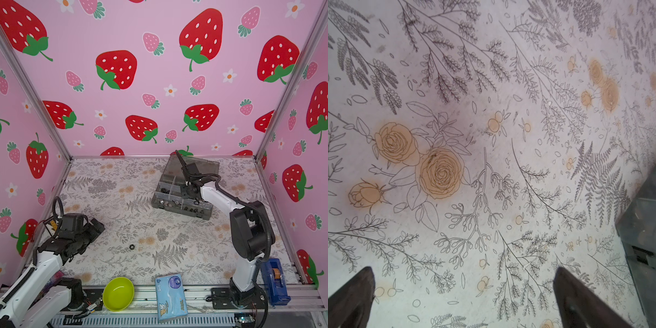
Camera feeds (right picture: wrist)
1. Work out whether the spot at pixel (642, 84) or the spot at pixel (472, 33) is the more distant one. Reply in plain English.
The spot at pixel (642, 84) lies farther out.
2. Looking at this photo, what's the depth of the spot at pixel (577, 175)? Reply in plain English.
25.1 cm.
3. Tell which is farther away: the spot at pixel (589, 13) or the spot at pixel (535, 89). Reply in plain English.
The spot at pixel (589, 13) is more distant.
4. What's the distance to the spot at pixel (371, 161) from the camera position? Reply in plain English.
Depth: 11.8 cm.
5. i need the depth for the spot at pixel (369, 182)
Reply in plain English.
Maybe 11.7 cm.
